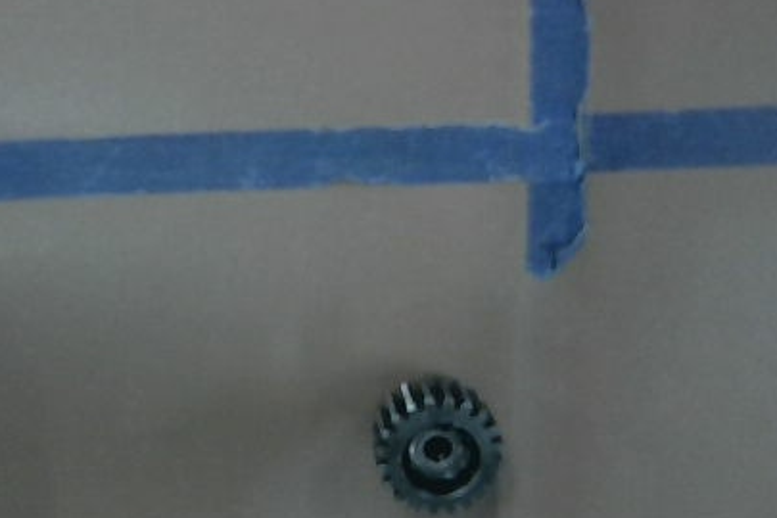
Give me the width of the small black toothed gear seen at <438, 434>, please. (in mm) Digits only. 23
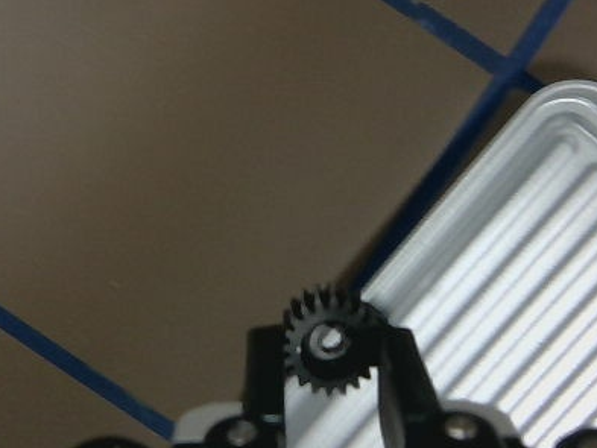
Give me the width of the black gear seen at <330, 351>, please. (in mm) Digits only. 19
